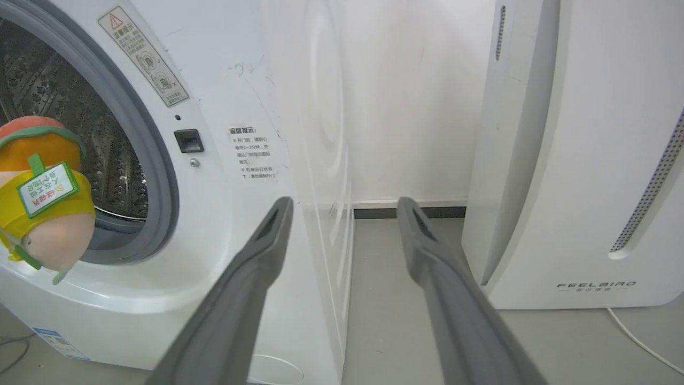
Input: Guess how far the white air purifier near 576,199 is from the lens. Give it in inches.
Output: about 15.0 inches
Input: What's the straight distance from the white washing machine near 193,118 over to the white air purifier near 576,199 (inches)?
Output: about 20.2 inches
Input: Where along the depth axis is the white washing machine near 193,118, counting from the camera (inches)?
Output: about 9.1 inches
